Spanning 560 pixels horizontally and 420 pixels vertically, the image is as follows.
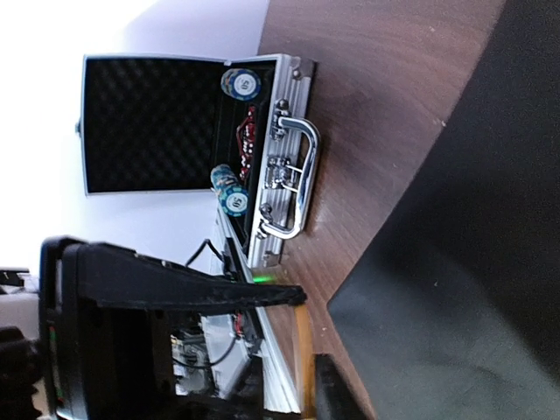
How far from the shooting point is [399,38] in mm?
141

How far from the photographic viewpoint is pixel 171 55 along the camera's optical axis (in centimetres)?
35.3

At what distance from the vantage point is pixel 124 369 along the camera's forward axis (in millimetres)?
104

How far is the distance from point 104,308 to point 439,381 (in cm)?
15.0

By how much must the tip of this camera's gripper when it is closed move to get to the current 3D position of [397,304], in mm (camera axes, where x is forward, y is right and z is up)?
(49, 57, 5)

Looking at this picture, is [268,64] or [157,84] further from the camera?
[157,84]

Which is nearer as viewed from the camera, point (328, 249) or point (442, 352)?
point (442, 352)

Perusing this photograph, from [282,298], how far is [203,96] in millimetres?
378

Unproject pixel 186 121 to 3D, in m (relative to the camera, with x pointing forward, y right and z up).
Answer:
(0.406, -0.142, 0.127)

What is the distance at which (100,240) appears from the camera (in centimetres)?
52.9

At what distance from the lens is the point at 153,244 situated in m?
0.59

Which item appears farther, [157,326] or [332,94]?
[332,94]

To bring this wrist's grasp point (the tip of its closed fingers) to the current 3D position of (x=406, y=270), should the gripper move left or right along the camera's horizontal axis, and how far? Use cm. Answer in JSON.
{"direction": "right", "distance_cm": 6.0}

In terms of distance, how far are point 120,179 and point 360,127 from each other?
0.36 metres

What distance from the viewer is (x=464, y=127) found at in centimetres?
10.6

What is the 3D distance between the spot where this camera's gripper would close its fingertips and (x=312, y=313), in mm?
156

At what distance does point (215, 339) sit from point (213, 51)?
63.0 centimetres

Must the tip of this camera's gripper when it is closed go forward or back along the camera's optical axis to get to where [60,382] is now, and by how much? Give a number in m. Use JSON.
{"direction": "back", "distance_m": 0.020}

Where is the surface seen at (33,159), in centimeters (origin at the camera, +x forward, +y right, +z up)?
(39.0, -44.3, 8.5)

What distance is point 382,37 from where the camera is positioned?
0.15 meters

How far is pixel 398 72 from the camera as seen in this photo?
14.5cm

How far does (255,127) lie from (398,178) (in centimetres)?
21.0

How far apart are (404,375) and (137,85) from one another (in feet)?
1.40

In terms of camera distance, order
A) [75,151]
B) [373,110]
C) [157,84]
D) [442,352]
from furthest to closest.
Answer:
[75,151] > [157,84] > [373,110] > [442,352]

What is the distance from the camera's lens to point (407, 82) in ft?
0.46

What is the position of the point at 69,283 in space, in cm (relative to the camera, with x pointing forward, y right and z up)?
(8.1, -7.4, -2.6)

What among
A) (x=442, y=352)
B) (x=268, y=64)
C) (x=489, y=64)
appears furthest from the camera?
(x=268, y=64)
